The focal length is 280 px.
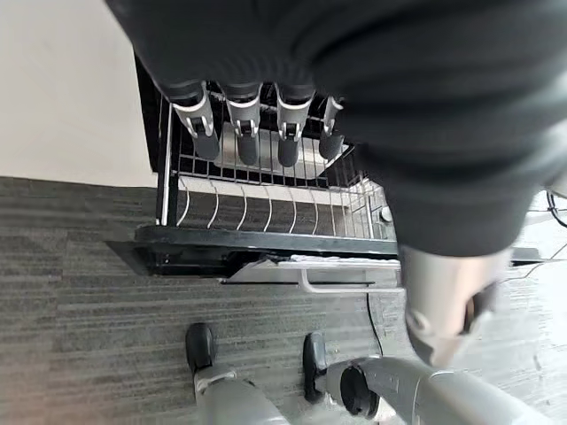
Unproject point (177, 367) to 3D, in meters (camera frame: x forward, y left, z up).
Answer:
(0.695, 0.281, -0.349)

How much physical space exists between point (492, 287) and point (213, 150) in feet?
0.501

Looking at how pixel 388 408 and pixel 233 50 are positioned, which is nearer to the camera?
pixel 233 50

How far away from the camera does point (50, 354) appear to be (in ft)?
2.016

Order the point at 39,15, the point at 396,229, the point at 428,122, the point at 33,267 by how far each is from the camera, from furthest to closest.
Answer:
the point at 33,267, the point at 39,15, the point at 396,229, the point at 428,122

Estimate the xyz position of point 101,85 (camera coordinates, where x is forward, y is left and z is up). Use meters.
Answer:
(0.442, 0.301, 0.231)

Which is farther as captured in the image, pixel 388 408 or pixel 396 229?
pixel 388 408

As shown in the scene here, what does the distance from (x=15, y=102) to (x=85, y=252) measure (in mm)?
354

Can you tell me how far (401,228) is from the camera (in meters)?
0.070

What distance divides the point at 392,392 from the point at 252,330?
433mm

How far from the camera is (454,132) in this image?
49 mm

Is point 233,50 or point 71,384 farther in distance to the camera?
point 71,384

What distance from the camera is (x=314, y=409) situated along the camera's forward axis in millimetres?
788

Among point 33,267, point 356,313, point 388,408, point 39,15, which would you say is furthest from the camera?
point 356,313

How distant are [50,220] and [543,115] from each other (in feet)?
2.928

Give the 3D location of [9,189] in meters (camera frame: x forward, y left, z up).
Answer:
(0.662, 0.677, 0.097)

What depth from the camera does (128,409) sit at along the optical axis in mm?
639

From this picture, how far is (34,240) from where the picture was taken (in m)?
0.656

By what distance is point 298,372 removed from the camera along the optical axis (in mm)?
800

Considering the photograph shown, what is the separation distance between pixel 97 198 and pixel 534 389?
1.752 metres

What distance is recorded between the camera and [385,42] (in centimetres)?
4.6

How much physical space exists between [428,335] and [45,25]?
52.5cm

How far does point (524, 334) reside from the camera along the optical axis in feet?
3.959
